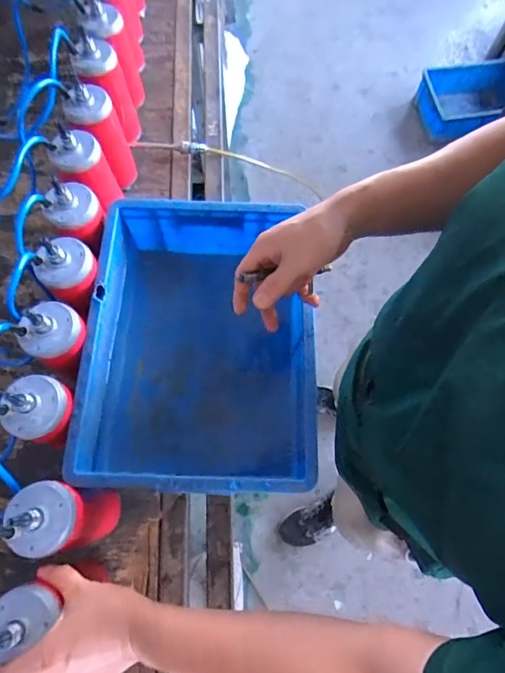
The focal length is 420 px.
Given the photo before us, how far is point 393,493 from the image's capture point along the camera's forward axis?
40.3 cm

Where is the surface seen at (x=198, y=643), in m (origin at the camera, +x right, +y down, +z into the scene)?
(-0.048, 0.272, 0.372)

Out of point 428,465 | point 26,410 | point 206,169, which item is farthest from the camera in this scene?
point 206,169

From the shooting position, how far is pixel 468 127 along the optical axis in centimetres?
172.1

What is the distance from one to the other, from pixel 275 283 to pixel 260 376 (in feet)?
0.827

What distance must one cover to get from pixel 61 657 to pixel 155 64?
1.040m

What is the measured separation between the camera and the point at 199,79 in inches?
47.41

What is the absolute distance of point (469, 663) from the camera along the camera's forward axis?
24.4cm

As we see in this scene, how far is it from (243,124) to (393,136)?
648mm

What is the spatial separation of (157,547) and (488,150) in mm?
640

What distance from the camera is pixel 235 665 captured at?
0.346 meters

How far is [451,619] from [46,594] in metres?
1.191

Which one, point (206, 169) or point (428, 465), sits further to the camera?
point (206, 169)

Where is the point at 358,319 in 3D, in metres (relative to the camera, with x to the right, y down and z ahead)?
(0.394, -0.062, 1.565)

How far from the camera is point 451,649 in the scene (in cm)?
26.5

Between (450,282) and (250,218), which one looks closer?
(450,282)

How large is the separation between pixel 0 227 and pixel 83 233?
302 millimetres

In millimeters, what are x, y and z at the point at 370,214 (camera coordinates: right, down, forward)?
(127, -131, 452)

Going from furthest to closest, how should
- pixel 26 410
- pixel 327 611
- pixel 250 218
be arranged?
pixel 327 611, pixel 250 218, pixel 26 410

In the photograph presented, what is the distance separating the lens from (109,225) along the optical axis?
24.48 inches

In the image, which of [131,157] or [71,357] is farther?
[131,157]

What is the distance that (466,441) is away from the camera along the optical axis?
0.878 ft

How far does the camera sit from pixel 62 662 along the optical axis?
15.17 inches
